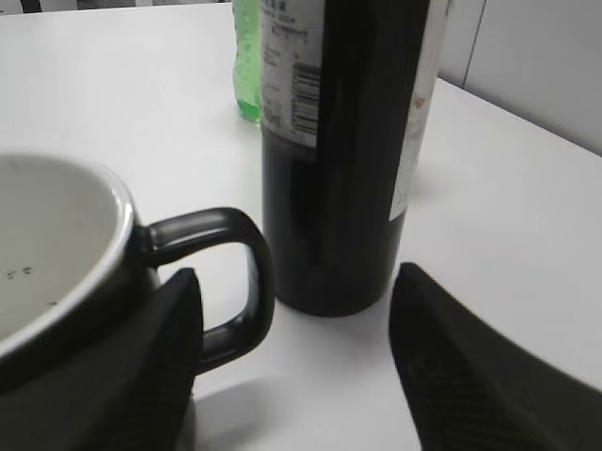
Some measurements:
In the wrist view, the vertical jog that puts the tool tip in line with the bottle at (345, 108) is 0.04 m up.
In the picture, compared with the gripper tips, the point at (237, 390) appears lower.
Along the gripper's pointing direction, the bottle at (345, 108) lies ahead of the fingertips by 0.06 m.
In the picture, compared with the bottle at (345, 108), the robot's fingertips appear lower.
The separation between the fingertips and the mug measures 0.05 m.
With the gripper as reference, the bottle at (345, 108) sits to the right.
